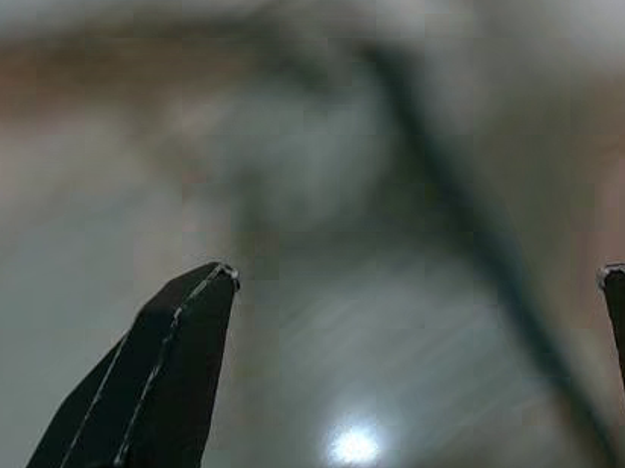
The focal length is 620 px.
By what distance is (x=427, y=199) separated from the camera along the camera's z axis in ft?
2.717

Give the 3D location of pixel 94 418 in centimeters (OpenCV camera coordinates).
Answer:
(-2.4, 2.1, 7.3)

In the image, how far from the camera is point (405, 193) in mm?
835

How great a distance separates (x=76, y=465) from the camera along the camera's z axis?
6.9 centimetres

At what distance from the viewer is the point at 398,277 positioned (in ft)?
2.675

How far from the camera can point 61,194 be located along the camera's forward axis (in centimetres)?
89.0

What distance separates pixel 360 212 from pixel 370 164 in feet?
0.228

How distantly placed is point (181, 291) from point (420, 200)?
2.495 feet

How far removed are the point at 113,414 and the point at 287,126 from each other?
80.8cm

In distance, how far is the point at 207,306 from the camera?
0.095 m

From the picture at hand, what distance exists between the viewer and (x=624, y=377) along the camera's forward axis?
99mm

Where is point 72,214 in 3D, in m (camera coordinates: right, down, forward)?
(-0.327, -0.028, 0.887)

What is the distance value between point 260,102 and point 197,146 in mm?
107

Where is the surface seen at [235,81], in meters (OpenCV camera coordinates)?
(-0.103, -0.209, 0.852)

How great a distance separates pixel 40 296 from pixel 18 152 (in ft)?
0.651

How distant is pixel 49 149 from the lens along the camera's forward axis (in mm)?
885

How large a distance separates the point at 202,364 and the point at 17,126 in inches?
34.71

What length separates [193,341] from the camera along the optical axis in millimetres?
92
